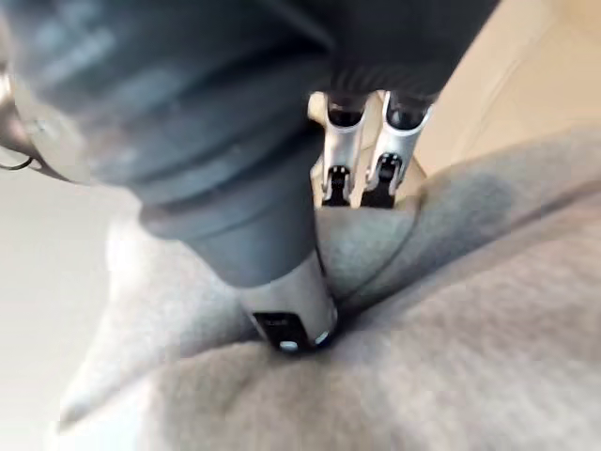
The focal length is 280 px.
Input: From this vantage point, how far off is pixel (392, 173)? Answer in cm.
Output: About 14.5 centimeters.
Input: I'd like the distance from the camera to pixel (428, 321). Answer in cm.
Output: Roughly 7.3 centimeters.
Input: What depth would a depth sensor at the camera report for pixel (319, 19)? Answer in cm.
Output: It's 5.2 centimeters away.
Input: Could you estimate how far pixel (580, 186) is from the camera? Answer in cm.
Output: The depth is 7.9 centimeters.
